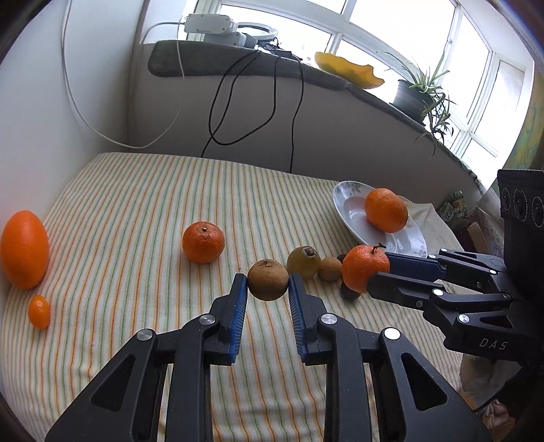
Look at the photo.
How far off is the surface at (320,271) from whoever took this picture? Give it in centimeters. 20.3
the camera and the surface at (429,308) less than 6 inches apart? yes
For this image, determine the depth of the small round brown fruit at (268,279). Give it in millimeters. 110
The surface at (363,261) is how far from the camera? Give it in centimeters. 12.9
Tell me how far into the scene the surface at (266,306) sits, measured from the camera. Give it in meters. 0.173
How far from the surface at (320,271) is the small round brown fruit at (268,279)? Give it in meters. 0.108
